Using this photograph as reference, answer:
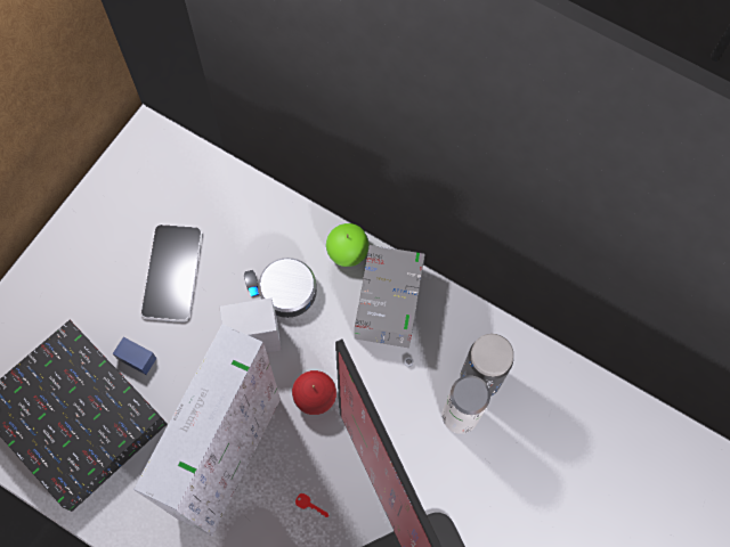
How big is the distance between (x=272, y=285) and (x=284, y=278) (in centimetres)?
2.1

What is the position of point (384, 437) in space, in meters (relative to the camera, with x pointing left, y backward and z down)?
(-0.019, -0.922, 0.156)

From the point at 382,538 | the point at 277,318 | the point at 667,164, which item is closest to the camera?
the point at 667,164

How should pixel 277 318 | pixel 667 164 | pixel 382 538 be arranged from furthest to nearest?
1. pixel 277 318
2. pixel 382 538
3. pixel 667 164

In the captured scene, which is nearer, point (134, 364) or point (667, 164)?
point (667, 164)

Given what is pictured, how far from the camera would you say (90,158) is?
154.4 cm

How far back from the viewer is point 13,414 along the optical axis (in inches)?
52.61

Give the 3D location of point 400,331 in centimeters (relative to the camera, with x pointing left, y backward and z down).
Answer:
(-5.1, -137.0, 8.2)

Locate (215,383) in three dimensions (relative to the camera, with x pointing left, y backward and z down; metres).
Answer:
(0.171, -1.108, 0.126)

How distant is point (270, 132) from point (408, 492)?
3.362 ft

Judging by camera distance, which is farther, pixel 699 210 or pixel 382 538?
pixel 382 538

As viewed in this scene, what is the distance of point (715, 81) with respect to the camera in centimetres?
103.1

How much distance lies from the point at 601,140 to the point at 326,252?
46.1 centimetres

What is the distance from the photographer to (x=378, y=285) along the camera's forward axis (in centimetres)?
139.4

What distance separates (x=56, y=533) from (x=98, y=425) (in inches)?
41.24

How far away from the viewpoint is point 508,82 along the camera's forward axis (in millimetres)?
1226

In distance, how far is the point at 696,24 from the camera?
2.753m

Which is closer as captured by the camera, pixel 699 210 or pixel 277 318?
pixel 699 210

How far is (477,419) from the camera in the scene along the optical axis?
4.297ft

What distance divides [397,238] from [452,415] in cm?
63.7

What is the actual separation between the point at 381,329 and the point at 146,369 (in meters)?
0.344

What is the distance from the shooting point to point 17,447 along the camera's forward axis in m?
1.320

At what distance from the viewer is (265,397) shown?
127.7cm
